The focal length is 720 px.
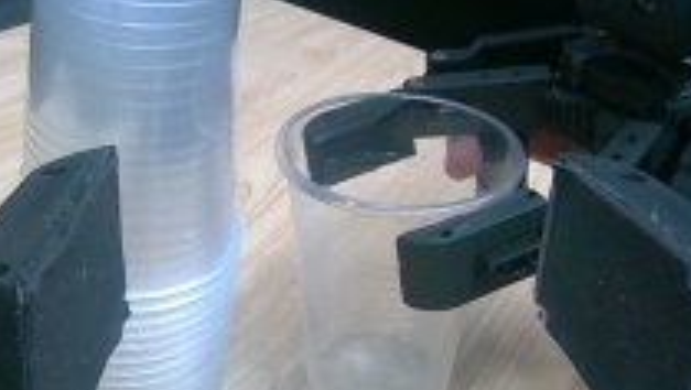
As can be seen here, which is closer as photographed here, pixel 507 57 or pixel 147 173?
pixel 147 173

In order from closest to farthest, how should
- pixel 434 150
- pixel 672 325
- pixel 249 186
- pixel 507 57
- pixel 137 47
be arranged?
pixel 672 325, pixel 137 47, pixel 434 150, pixel 507 57, pixel 249 186

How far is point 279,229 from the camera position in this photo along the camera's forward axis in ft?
1.246

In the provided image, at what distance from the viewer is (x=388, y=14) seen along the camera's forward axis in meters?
1.107

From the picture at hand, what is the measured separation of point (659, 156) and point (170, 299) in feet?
0.479

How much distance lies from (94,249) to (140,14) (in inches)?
3.39

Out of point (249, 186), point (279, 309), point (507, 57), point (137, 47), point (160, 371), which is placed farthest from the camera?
point (249, 186)

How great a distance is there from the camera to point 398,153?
9.64 inches

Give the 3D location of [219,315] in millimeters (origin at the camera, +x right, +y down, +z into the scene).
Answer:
(-39, 37, 220)

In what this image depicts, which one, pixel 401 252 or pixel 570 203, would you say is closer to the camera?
pixel 570 203

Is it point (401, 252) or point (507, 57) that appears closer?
point (401, 252)

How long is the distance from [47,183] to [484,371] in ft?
0.873

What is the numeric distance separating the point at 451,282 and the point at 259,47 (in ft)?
1.397

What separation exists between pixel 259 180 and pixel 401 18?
0.738 meters

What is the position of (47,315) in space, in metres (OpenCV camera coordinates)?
(-0.031, 0.013, 0.072)

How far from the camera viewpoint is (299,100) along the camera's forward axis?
50.9 centimetres

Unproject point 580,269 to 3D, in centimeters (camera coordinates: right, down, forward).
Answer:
(3.1, 1.0, 10.0)

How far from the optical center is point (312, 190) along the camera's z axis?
0.196 meters

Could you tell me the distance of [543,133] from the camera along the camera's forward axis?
0.261 m

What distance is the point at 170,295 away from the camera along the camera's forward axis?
19.8 cm

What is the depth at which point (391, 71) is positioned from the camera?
58.3 centimetres

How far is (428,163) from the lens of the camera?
243 millimetres

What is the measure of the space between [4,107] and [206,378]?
0.281 meters
